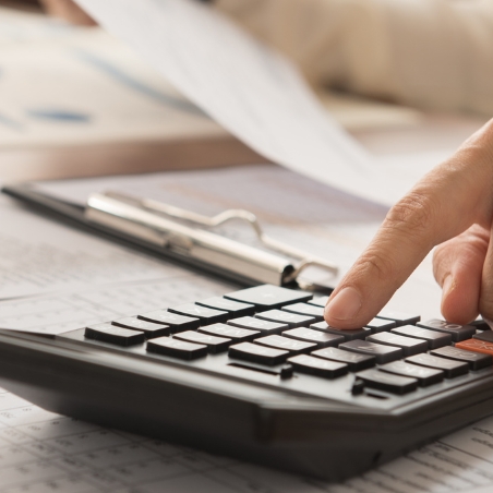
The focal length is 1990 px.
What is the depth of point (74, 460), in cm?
52.2
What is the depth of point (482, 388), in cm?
53.7
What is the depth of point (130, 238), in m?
0.699
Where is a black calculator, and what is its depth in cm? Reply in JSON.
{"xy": [264, 374], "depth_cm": 52.0}
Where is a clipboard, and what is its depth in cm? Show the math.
Pixel: (185, 238)
Edges: (2, 188), (337, 277)
Size in pixels = √((337 - 2)² + (277 - 188)²) = 347 px
Physical size ≈ 11.9 cm
Depth = focal length · physical size / size in pixels = 1990 · 11.9 / 347 = 68.2 cm
